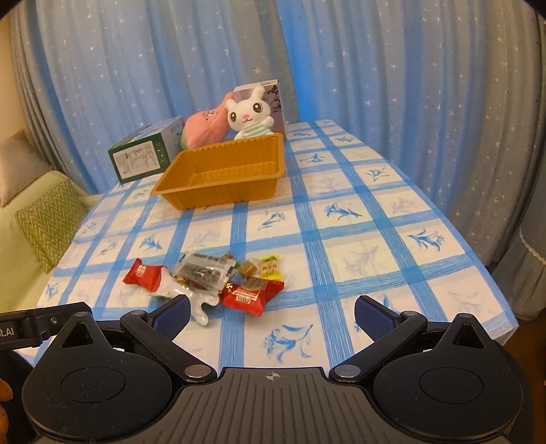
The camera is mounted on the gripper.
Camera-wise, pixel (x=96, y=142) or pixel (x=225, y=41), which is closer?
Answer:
Pixel (x=225, y=41) is closer.
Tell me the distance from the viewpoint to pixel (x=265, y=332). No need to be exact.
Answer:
Roughly 28 centimeters from the viewpoint.
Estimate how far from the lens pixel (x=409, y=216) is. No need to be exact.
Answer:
Somewhere near 39 centimeters.
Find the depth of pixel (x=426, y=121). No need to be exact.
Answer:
Roughly 82 centimeters.
